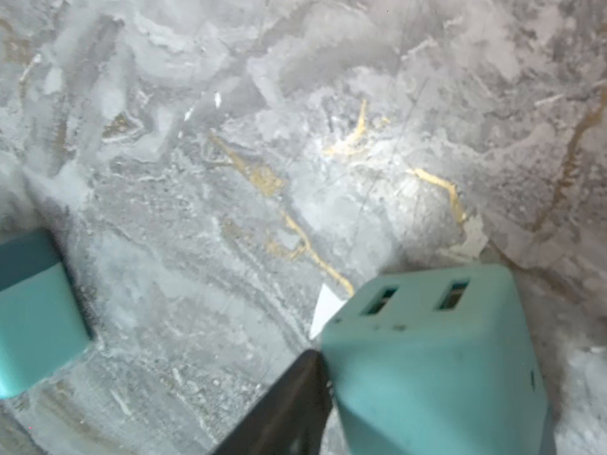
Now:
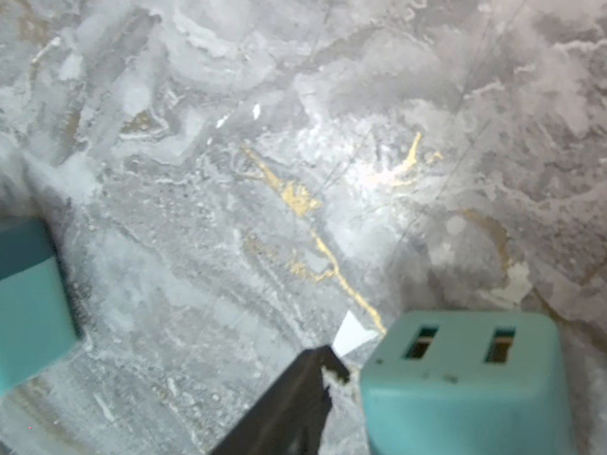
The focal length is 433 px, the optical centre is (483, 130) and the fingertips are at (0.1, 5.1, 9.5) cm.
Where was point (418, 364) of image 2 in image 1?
[373, 319]
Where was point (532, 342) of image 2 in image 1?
[482, 287]
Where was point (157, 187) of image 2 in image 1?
[140, 185]
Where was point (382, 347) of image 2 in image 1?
[344, 309]
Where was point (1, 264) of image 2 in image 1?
[9, 272]
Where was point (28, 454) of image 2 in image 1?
[62, 454]
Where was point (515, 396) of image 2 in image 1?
[462, 337]
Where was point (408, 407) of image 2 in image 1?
[364, 359]
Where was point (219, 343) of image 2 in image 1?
[212, 329]
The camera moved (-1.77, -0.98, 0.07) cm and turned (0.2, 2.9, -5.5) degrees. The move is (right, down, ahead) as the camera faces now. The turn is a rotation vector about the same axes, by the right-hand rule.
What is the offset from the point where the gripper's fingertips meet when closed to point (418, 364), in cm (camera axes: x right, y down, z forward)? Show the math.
Same point in image 1: (373, 319)
Lens distortion: small
With the camera's turn undone = (373, 319) rotated by (-0.2, -2.9, 5.5) degrees = (331, 311)
Parallax in x = 331 - 418 = -87 px
Pixels from centre = 331 - 483 = -152 px
Depth = (focal length × move right - pixels from centre × move ahead) / parallax = (433 × (-1.77) - (-152) × 0.07) / (-87) = (-766.41 - (-10.64)) / (-87) = -755.77 / (-87) = 8.7 cm
Right of the camera ≈ -1.3 cm
Down from the camera ≈ 4.4 cm
Offset = (right, down, depth) - fingertips = (-1.3, 4.4, 8.7) - (0.1, 5.1, 9.5) = (-1.4, -0.7, -0.8) cm
Would closing now pinch that exact spot? yes
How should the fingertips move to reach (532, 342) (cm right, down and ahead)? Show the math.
Same point in image 1: (482, 287)
Lens distortion: small
With the camera's turn undone = (482, 287) rotated by (-0.2, -2.9, 5.5) degrees = (445, 287)
Parallax in x = 445 - 532 = -87 px
Pixels from centre = 445 - 483 = -38 px
Depth = (focal length × move right - pixels from centre × move ahead) / parallax = (433 × (-1.77) - (-38) × 0.07) / (-87) = (-766.41 - (-2.66)) / (-87) = -763.75 / (-87) = 8.8 cm
Right of the camera ≈ 1.0 cm
Down from the camera ≈ 4.0 cm
Offset = (right, down, depth) - fingertips = (1.0, 4.0, 8.8) - (0.1, 5.1, 9.5) = (0.9, -1.1, -0.7) cm
Would closing now pinch that exact spot? maybe
